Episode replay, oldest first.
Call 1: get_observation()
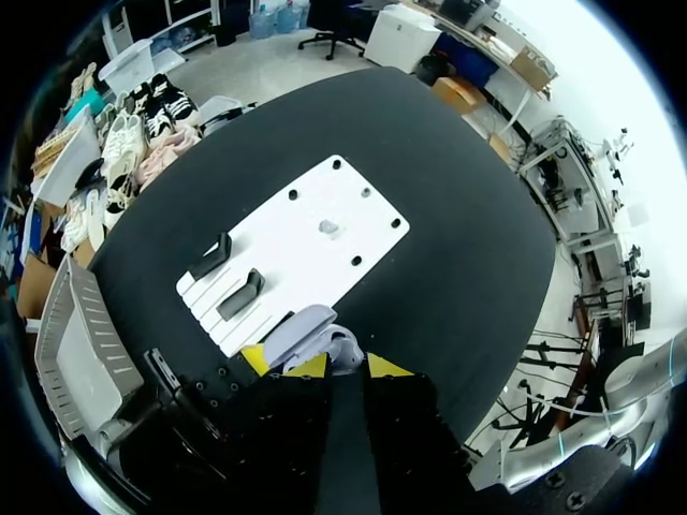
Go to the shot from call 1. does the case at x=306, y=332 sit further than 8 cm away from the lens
yes

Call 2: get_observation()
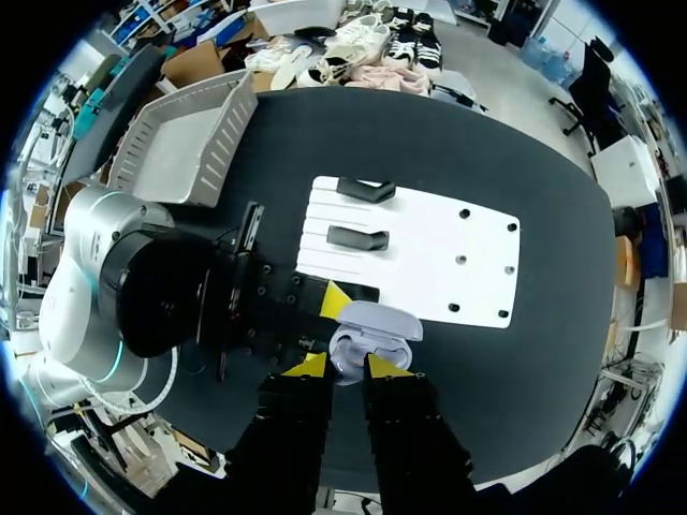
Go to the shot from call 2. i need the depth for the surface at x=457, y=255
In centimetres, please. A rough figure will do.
26 cm

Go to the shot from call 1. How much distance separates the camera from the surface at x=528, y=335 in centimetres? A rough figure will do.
35 cm

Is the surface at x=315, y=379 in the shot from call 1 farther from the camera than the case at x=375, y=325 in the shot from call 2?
no

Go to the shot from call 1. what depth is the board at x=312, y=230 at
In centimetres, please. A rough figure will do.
28 cm

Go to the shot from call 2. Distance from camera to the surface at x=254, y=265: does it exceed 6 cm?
yes

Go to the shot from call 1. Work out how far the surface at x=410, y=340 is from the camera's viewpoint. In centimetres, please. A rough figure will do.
29 cm

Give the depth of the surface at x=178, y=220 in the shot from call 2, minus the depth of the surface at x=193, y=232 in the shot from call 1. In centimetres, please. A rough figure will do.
5 cm

